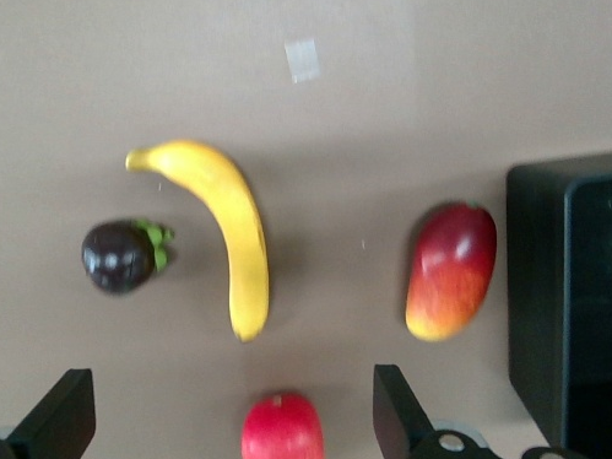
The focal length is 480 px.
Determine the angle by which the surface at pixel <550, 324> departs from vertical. 5 degrees.
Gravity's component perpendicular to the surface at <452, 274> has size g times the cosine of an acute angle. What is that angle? 18 degrees.
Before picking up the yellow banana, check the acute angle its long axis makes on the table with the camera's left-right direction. 59 degrees.
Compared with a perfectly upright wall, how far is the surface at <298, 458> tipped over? 71 degrees.
